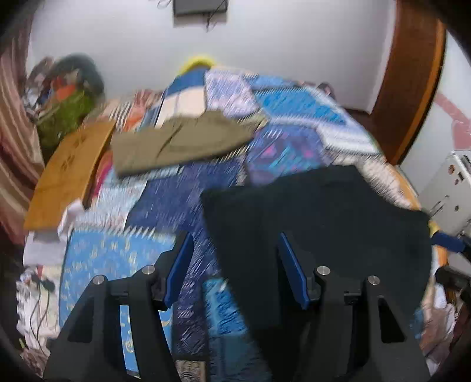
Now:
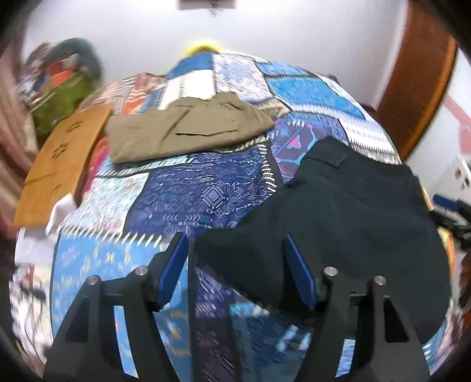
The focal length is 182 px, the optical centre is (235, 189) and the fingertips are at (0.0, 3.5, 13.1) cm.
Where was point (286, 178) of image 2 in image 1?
[260, 184]
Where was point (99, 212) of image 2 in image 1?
[105, 211]
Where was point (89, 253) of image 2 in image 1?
[97, 244]
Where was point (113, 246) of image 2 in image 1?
[117, 237]
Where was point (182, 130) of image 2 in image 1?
[174, 145]
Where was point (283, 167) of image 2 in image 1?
[256, 174]
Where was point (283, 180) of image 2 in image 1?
[257, 186]
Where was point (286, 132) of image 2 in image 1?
[261, 144]
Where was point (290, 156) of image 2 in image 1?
[262, 165]
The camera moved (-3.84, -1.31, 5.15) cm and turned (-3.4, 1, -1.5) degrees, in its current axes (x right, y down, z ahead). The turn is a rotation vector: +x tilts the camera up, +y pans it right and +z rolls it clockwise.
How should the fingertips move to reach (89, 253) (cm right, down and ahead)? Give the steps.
Match in image 1: (97, 244)
Lens distortion: too large to triangulate
Depth by eye ≈ 15.3 cm
Right of the camera ≈ -17.5 cm
Down from the camera ≈ 7.6 cm
Offset = (right, down, depth) - fingertips = (-17.5, 7.6, 15.3) - (0.0, 3.5, 13.1) = (-17.5, 4.1, 2.2) cm
Would closing now pinch that exact spot? no
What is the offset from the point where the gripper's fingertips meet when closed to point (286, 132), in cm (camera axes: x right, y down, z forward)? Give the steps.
Match in image 1: (261, 144)
Lens distortion: too large to triangulate
Depth by eye ≈ 29.2 cm
Right of the camera ≈ 8.7 cm
Down from the camera ≈ -9.8 cm
Offset = (right, down, depth) - fingertips = (8.7, -9.8, 29.2) - (0.0, 3.5, 13.1) = (8.7, -13.3, 16.1) cm
Would closing now pinch that exact spot? no
